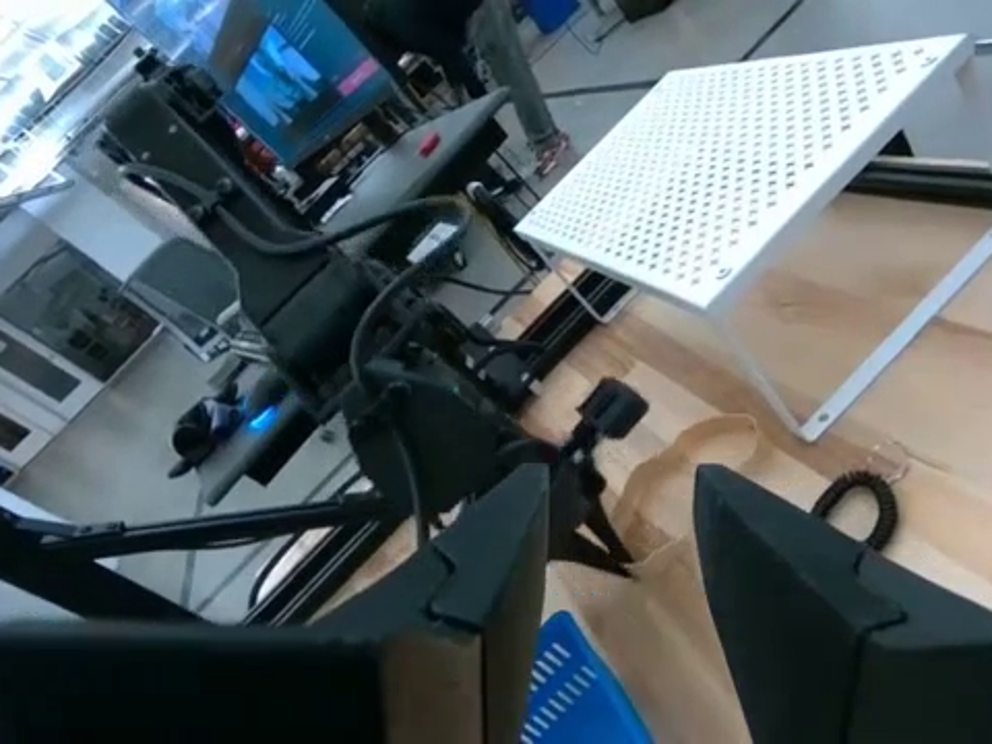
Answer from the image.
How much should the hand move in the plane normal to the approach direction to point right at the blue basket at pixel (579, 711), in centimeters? 0.1 right and 27.9 down
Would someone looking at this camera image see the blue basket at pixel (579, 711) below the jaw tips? yes
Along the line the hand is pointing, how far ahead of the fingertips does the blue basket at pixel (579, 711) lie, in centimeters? 21.5
